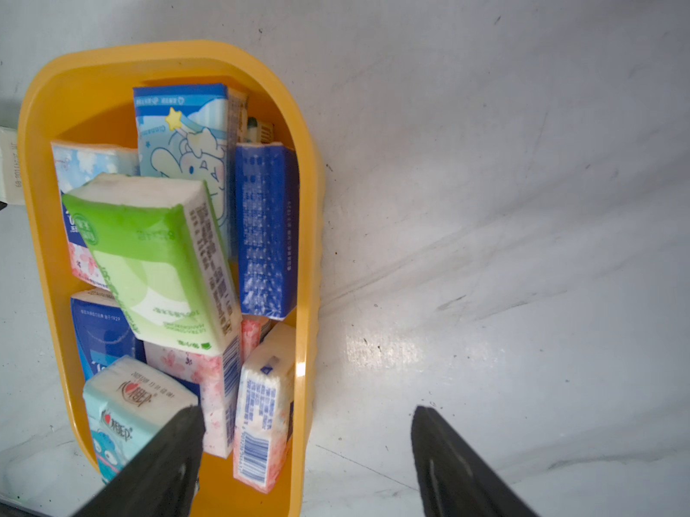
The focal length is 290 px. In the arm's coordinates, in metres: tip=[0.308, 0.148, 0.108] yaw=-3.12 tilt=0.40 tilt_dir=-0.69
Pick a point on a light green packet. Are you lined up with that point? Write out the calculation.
Light green packet: at (144, 221)
Going straight down, the gripper lands at: (355, 314)
Offset right in the image: about -0.062 m
Offset up in the image: about 0.060 m
Image right, in the arm's axes = (cos(yaw), sin(yaw)) = (cos(-3.12), sin(-3.12)) = (-1.000, -0.022)
Image up, in the arm's axes = (-sin(yaw), cos(yaw)) = (0.022, -1.000)
Move = offset right * image right + offset up * image up = -0.062 * (-1.000, -0.022) + 0.060 * (0.022, -1.000) = (0.063, -0.059) m
Goal = tip + move = (0.308, 0.148) + (0.063, -0.059) = (0.371, 0.089) m
Distance to move = sqrt(0.063^2 + (-0.059)^2) = 0.086 m
Lined up (within 0.02 m)? 0.086 >= 0.02, so no
